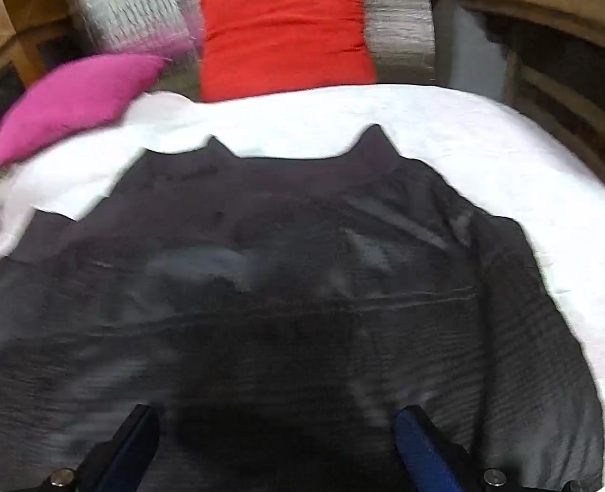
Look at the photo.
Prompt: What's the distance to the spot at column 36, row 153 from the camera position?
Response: I'd say 22.6 inches.

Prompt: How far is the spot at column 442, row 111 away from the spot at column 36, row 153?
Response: Roughly 32.6 inches in a straight line.

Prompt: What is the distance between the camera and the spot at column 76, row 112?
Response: 19.8 inches, roughly.

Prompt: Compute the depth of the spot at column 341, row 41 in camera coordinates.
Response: The depth is 26.4 inches.

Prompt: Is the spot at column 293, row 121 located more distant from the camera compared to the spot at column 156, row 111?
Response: No

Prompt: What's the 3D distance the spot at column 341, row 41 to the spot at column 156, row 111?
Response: Close to 17.0 inches.

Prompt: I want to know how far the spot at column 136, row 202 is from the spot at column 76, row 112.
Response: That's roughly 16.5 inches.

